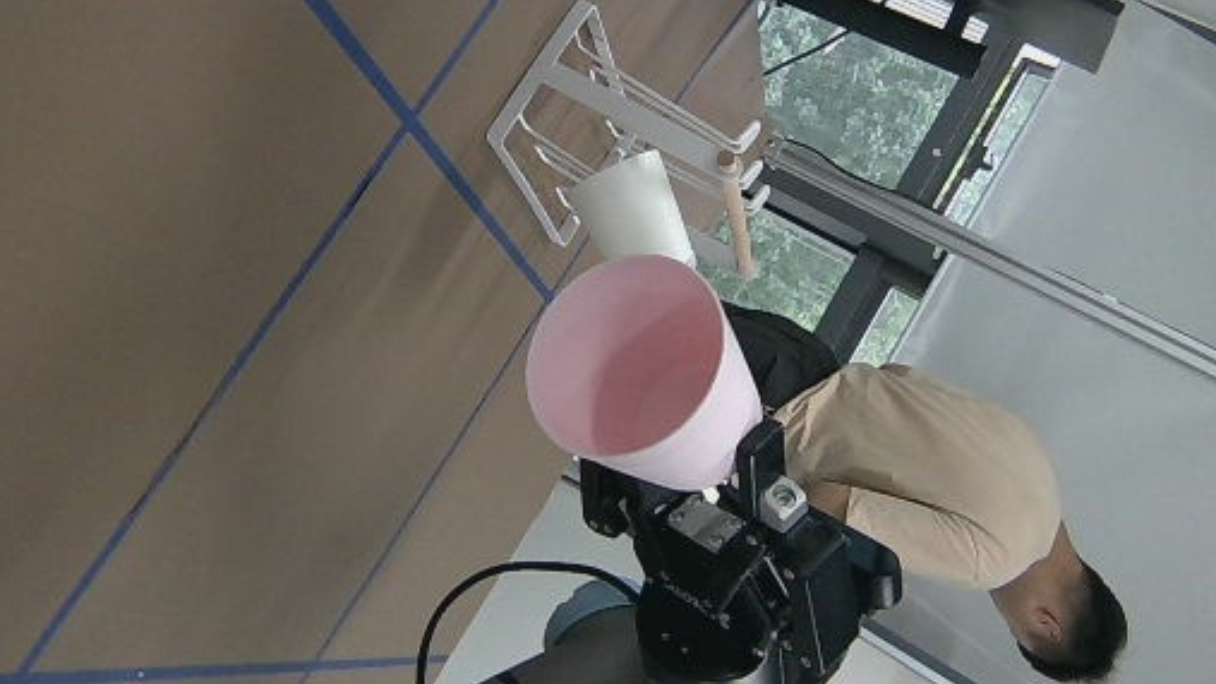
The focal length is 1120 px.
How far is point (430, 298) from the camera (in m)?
0.86
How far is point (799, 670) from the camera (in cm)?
51.8
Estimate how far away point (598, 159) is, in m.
1.03
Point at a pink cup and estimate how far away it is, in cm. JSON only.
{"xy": [639, 387], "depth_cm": 45.3}
